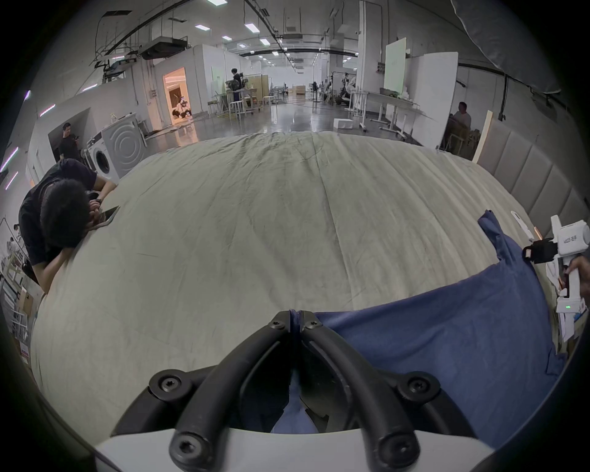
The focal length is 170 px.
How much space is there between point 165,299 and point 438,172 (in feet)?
2.507

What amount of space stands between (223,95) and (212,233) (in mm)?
6310

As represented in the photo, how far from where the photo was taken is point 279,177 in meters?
0.367

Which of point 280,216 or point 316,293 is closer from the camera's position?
point 316,293

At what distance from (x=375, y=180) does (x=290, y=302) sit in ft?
1.086

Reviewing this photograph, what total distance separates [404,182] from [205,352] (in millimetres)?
495

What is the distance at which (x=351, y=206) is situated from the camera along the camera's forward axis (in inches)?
11.56

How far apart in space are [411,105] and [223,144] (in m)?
3.351

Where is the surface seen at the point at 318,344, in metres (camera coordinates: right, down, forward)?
(0.011, 0.051, 0.073)

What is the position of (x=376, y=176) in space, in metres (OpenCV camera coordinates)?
(0.196, -0.146, 0.378)

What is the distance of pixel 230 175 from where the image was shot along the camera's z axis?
0.389 meters

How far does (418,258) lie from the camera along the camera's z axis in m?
0.215

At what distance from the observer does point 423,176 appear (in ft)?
1.323

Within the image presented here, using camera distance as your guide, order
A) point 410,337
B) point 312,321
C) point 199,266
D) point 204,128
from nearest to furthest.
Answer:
point 312,321 < point 410,337 < point 199,266 < point 204,128

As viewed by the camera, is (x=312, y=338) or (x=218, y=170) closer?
(x=312, y=338)

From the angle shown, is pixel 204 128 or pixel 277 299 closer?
pixel 277 299

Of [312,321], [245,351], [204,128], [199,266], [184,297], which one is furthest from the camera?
[204,128]

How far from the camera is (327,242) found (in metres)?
0.240

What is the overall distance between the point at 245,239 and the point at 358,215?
18.4 cm

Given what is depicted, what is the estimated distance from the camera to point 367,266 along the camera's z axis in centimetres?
21.1

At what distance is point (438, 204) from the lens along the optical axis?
309 millimetres

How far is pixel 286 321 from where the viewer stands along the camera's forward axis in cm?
9.3

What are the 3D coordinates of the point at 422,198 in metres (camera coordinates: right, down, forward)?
(0.287, -0.086, 0.321)
